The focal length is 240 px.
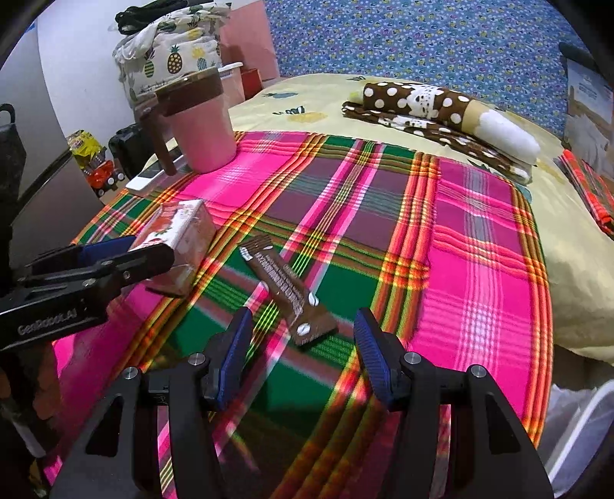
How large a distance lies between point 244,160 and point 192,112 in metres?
0.096

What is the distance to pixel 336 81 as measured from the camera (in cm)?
85.4

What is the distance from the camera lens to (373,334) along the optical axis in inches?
3.67

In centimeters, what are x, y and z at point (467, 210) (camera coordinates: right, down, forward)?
(15.8, -4.2, 17.8)

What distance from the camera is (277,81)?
107.9 cm

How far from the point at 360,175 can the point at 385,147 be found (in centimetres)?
6.7

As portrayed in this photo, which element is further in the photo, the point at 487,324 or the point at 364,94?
the point at 364,94

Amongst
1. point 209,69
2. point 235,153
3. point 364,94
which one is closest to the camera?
point 209,69

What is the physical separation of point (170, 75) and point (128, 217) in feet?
2.733

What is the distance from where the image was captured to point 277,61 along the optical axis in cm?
103.4

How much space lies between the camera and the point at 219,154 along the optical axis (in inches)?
10.81

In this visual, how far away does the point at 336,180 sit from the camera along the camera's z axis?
22.7cm

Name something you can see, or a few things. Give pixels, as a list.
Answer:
- bin (583,430)

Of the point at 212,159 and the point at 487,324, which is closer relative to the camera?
the point at 487,324

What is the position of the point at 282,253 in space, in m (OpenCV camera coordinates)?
(-0.013, -0.001, 0.177)

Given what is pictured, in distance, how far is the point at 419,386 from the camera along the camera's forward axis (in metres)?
0.060

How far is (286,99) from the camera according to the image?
29.13 inches

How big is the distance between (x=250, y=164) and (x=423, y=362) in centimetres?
27.8
